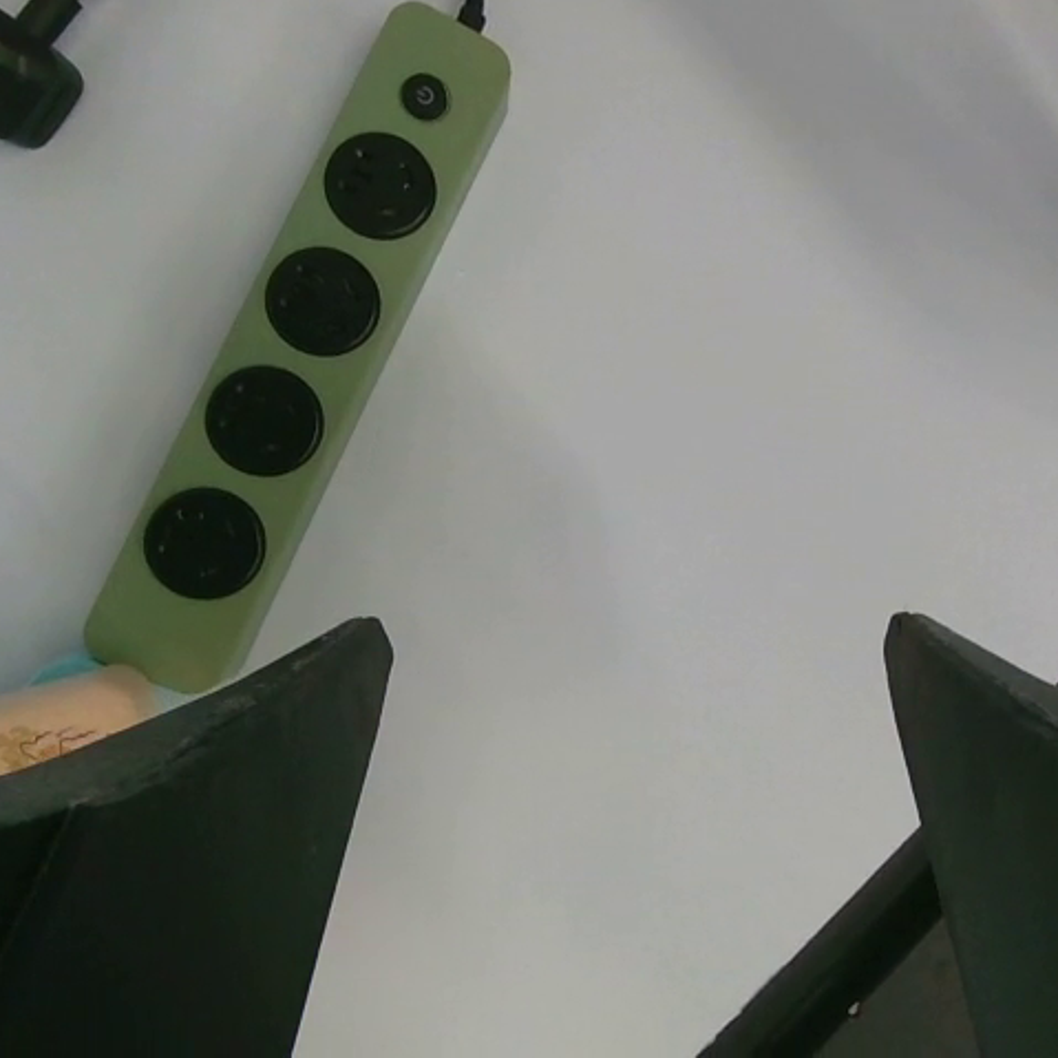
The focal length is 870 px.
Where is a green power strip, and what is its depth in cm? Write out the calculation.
Pixel: (202, 566)
Edge pixels: (236, 320), (371, 386)
Size in pixels = √((371 - 236)² + (386 - 320)²) = 150 px
Physical size ≈ 4.9 cm
Distance = focal length · physical size / size in pixels = 870 · 4.9 / 150 = 28.4 cm
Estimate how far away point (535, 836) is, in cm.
33.8
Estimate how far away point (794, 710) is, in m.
0.363
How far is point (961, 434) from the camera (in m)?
0.379
